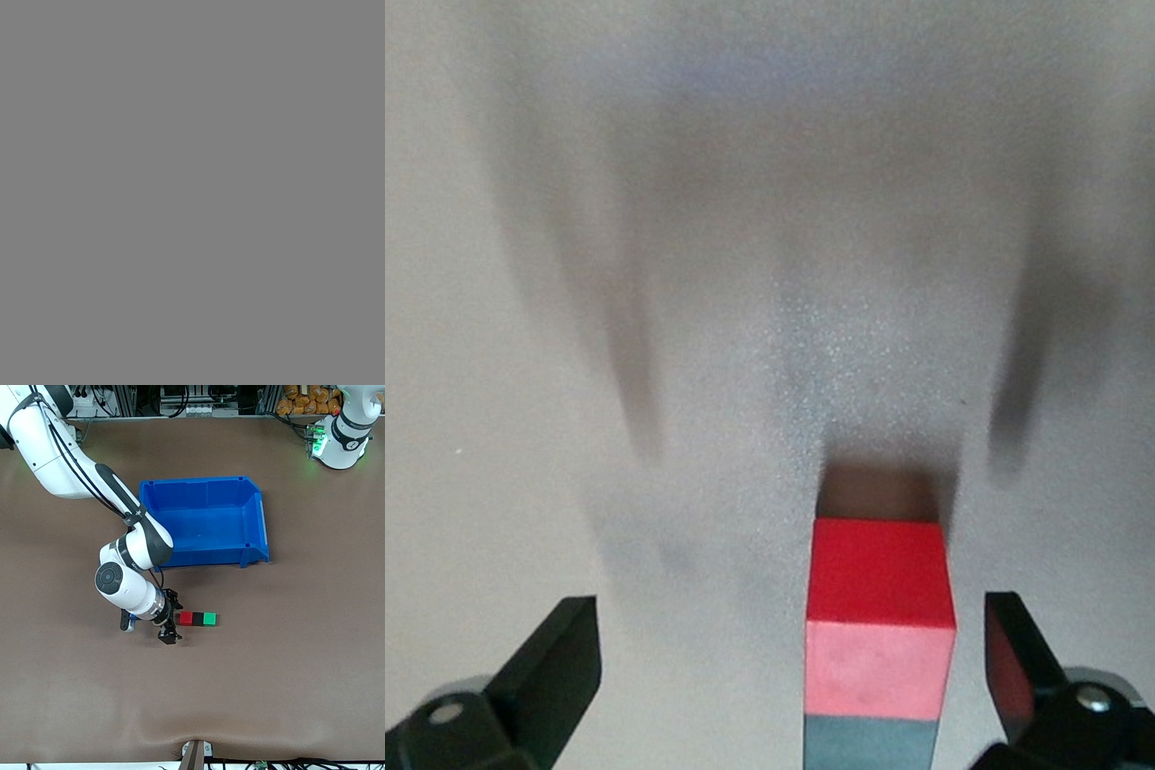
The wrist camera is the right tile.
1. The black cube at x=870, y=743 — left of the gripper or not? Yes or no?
no
